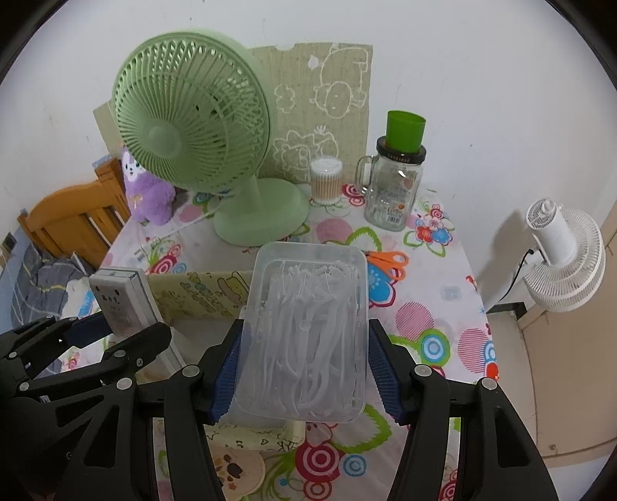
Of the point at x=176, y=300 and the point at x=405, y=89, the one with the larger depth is the point at x=405, y=89.
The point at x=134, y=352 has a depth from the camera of 10 cm.
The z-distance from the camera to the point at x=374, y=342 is 10 cm.
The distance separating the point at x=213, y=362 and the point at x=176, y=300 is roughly 20 cm.
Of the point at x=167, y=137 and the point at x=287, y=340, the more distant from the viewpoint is the point at x=167, y=137.
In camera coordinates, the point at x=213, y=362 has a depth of 8 cm.
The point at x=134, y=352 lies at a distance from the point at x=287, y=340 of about 8 cm.
